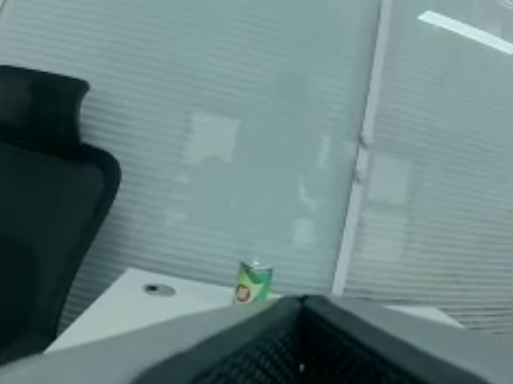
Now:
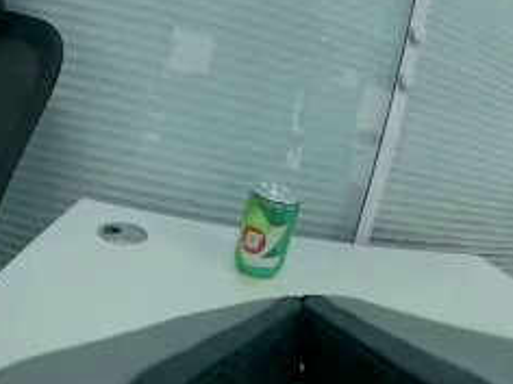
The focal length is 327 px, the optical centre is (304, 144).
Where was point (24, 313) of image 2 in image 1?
[107, 327]
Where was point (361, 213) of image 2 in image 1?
[334, 277]
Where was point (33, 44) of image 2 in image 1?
[100, 167]
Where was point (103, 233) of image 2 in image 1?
[145, 290]
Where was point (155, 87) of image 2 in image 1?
[180, 190]
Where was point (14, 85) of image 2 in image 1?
[88, 193]
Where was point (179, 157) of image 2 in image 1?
[197, 238]
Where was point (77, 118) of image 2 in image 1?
[125, 211]
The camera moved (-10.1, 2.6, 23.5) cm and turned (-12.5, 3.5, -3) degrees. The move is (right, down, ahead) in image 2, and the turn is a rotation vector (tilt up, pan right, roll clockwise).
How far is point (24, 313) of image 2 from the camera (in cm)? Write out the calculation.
Match in image 1: (107, 327)
Lens distortion: too large to triangulate
Depth ≈ 20.4 cm
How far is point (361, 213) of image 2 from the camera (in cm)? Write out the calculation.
Match in image 1: (334, 277)
Lens distortion: too large to triangulate
Depth ≈ 64.2 cm
